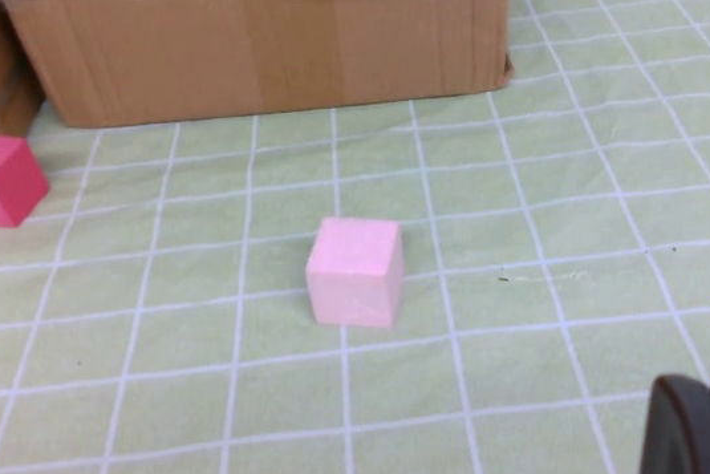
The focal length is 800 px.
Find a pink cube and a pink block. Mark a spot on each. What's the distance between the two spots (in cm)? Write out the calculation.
Pink cube: pixel (356, 267), depth ≈ 33.4 cm
Pink block: pixel (5, 183), depth ≈ 41.2 cm
Offset in the image plane ≈ 18.4 cm
Depth offset = 41.2 − 33.4 = 7.8 cm
Straight-line distance = √(offset in the image plane² + depth offset²) = √(18.4² + 7.8²) = 20.0 cm
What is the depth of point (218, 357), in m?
0.35
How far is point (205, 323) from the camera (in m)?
0.36
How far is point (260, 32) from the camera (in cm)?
44.6
